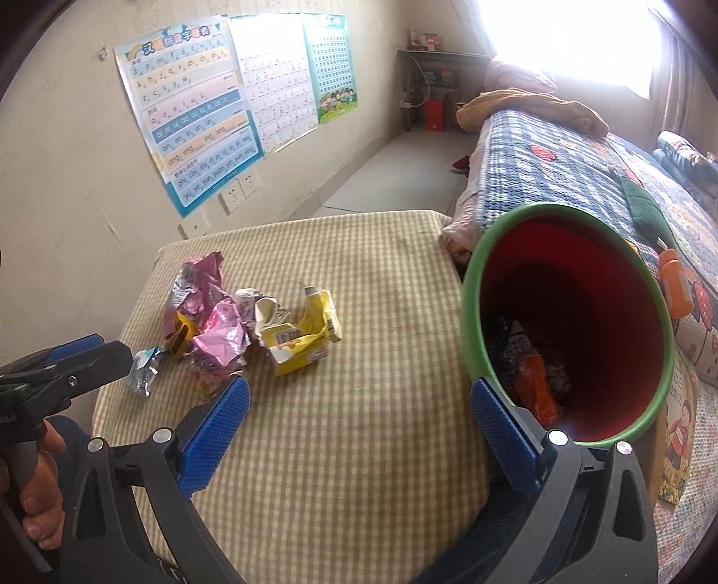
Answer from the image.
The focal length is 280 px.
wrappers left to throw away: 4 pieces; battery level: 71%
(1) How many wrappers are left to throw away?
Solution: There are 4 pieces left to throw away.
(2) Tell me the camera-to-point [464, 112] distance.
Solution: Point [464, 112] sits about 1.067 m away.
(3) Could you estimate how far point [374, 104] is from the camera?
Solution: 1.447 m or so.
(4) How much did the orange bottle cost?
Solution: Can't tell from the photo.
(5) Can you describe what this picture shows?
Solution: Grippers with blue pads are held over a checkered cloth with crumpled wrappers and packaging on it, next to a green-rimmed bin with a red inside, in a room with a bed and wall posters.
